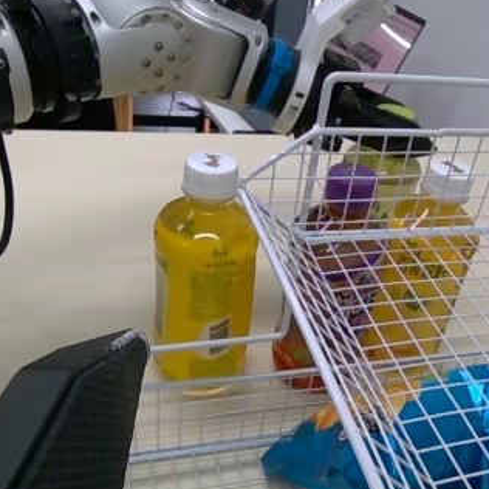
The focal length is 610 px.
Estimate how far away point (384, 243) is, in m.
0.341
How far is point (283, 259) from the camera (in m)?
0.233
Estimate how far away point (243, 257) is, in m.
0.335
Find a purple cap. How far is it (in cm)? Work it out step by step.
Pixel: (353, 181)
Endpoints: (325, 185), (374, 190)
Apparent size = √((374 − 325)² + (190 − 185)²) = 49 px
Real size ≈ 2.4 cm
Depth = focal length × real size / apparent size = 610 × 2.4 / 49 = 29.9 cm
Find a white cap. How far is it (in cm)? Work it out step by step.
Pixel: (211, 172)
Endpoints: (209, 200), (212, 154)
Apparent size = √((212 − 209)² + (200 − 154)²) = 46 px
Real size ≈ 2.5 cm
Depth = focal length × real size / apparent size = 610 × 2.5 / 46 = 33.2 cm
